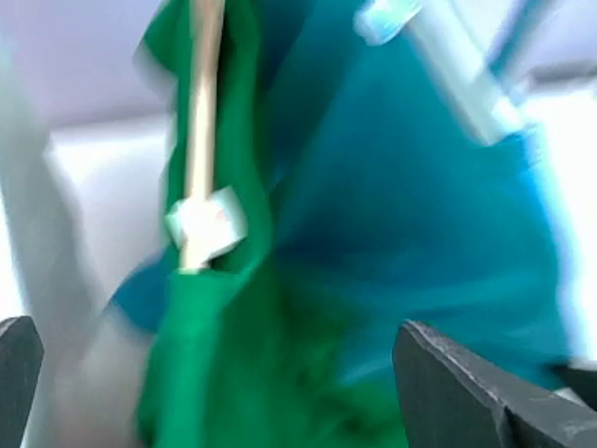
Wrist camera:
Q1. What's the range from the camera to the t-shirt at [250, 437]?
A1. It's roughly 19.5 in from the lens.

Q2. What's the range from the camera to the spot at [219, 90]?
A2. It's roughly 13.2 in from the lens.

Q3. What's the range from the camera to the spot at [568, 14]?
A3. It's roughly 34.8 in from the lens.

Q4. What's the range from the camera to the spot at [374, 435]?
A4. It's roughly 22.7 in from the lens.

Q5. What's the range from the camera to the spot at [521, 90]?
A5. It's roughly 35.9 in from the lens.

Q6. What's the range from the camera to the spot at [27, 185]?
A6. It's roughly 13.8 in from the lens.

